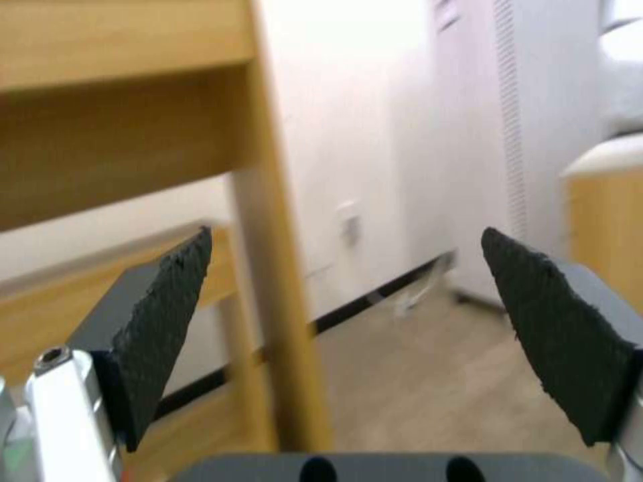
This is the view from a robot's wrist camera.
Between pixel (574, 211) and pixel (515, 90), how much farther out is the latter? Answer in a sentence. Depth difference is 34.5 cm.
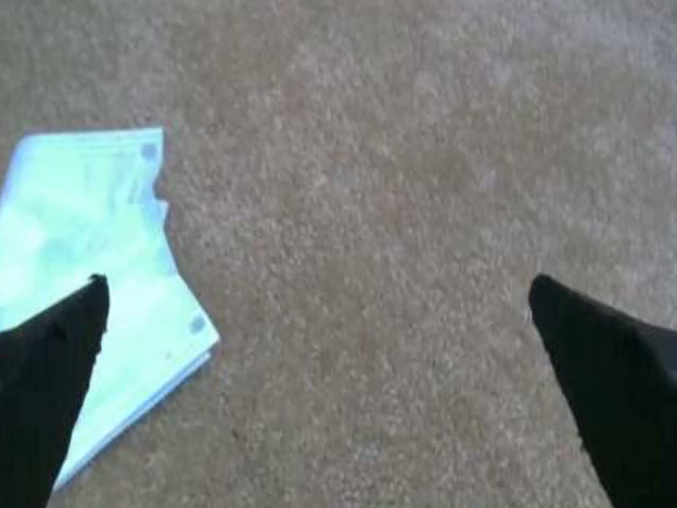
Between pixel (669, 454) and pixel (243, 410), how much farther out is the latter? Answer in a sentence. Depth difference is 14.2 cm.
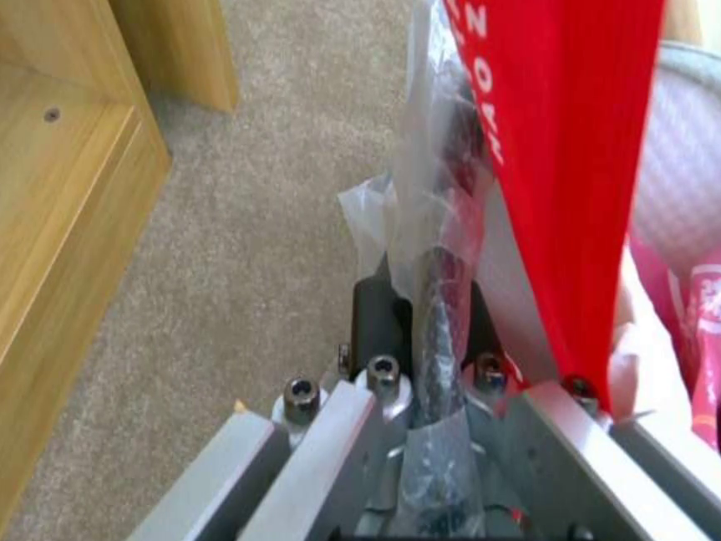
Between pixel (133, 89) and pixel (156, 84), how much farther out is the latter? Answer in a sentence. Depth difference is 12.2 cm.
